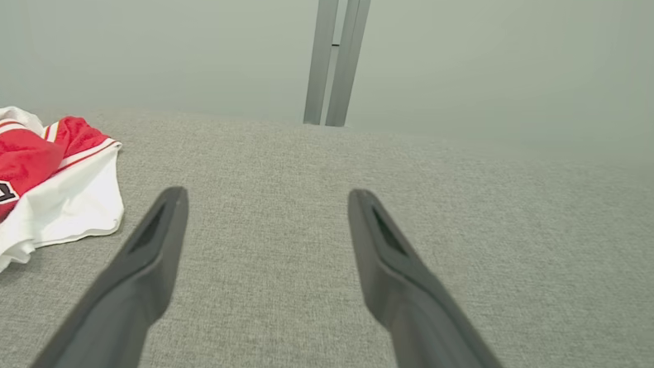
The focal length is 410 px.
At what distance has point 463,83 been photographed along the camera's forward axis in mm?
764

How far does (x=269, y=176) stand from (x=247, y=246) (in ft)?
0.289

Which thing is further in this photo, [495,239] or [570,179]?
[570,179]

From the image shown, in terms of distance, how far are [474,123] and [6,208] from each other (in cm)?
76.6

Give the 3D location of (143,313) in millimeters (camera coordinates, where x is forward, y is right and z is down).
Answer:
(72, -35, 25)

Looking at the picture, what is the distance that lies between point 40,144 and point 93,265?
0.376ft

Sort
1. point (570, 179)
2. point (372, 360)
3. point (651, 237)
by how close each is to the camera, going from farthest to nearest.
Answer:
point (570, 179), point (651, 237), point (372, 360)

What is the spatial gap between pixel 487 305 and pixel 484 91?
0.599 meters

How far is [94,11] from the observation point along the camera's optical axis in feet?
2.014

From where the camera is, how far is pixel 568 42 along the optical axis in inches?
29.34

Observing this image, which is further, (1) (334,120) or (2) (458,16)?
(1) (334,120)

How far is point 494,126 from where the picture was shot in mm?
816

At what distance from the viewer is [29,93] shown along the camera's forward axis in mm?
663

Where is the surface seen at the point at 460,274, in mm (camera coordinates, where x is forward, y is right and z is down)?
(276, 84, 58)

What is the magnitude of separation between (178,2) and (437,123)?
515mm

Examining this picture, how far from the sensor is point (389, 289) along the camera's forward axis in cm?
8.3

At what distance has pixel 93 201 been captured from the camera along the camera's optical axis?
26.9 centimetres

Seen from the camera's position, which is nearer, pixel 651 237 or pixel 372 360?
pixel 372 360

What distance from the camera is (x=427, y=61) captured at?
2.415 feet

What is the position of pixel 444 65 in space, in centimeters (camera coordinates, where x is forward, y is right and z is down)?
(74.3, 20.1, -20.7)

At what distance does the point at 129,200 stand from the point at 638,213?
16.63 inches

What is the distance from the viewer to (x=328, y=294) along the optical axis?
0.242 metres

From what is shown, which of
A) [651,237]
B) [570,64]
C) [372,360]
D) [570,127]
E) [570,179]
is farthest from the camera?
[570,127]
